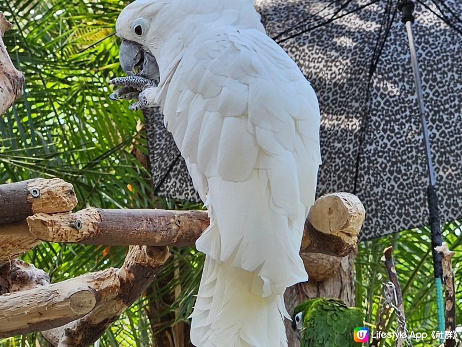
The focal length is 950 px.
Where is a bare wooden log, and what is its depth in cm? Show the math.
Position in the image: (189, 225)
Opposite edges: (29, 225), (360, 225)
Apparent size = 360 - 29 = 331 px
Physical size ≈ 38.0 cm
Distance = focal length · physical size / apparent size = 950 · 38.0 / 331 = 109.1 cm
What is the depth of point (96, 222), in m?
1.030
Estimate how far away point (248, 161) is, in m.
1.020
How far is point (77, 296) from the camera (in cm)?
104.6
